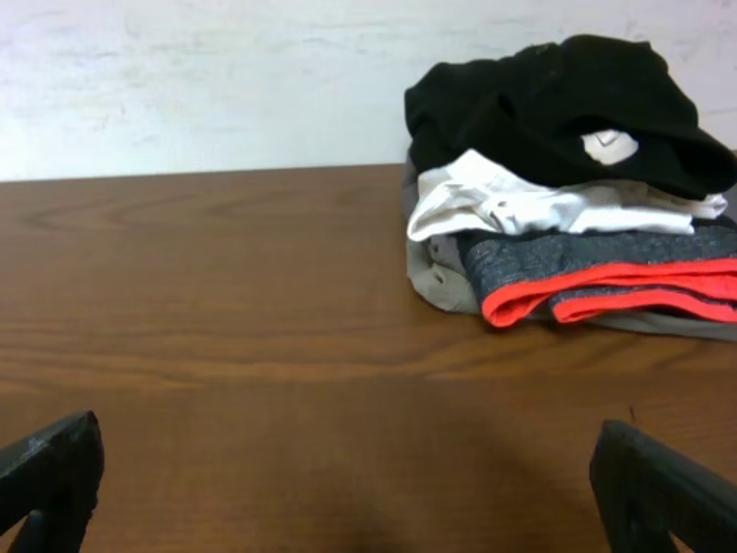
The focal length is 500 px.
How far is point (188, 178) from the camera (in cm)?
58.9
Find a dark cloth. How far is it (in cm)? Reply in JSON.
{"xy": [513, 106], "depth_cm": 31.5}
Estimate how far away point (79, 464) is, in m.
0.088
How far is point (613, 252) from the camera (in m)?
0.301
